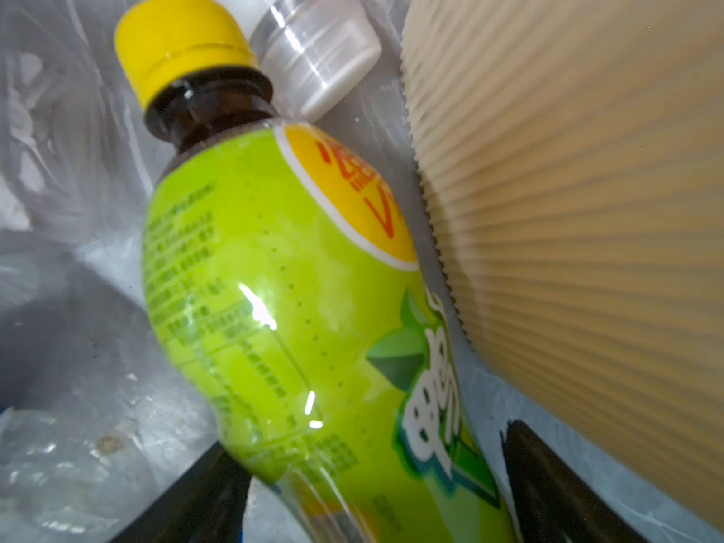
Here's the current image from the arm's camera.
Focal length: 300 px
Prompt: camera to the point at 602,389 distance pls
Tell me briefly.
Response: That's 0.072 metres.

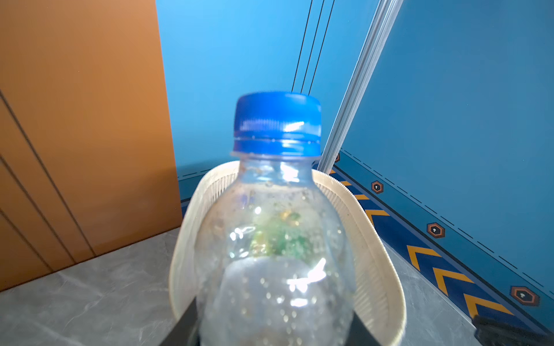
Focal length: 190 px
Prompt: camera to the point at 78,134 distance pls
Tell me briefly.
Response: That's 0.328 metres.

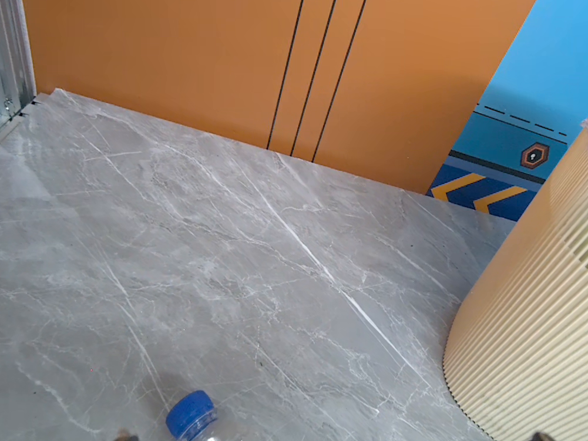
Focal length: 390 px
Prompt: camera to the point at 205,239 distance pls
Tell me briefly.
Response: That's 0.454 metres.

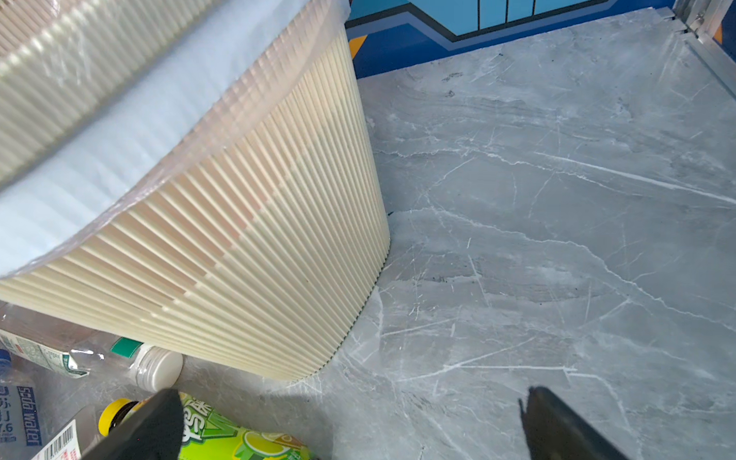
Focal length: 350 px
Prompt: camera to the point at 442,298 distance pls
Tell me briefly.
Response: That's 0.334 metres.

